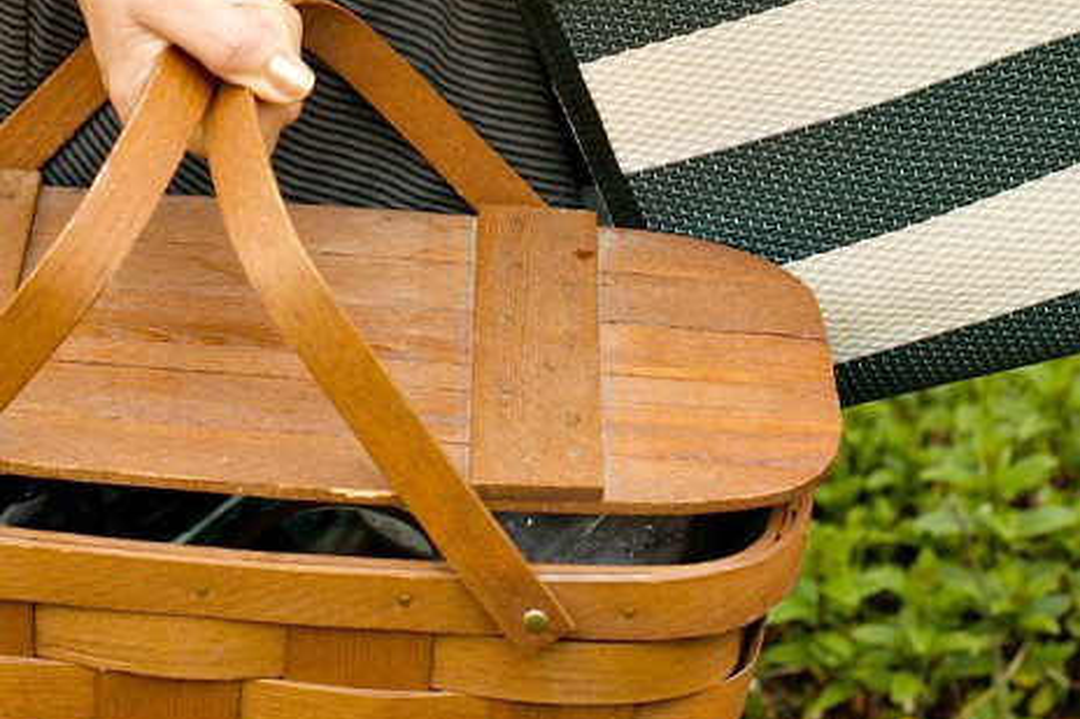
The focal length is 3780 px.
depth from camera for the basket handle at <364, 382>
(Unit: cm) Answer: 129 centimeters
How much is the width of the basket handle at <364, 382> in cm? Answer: 2 centimeters
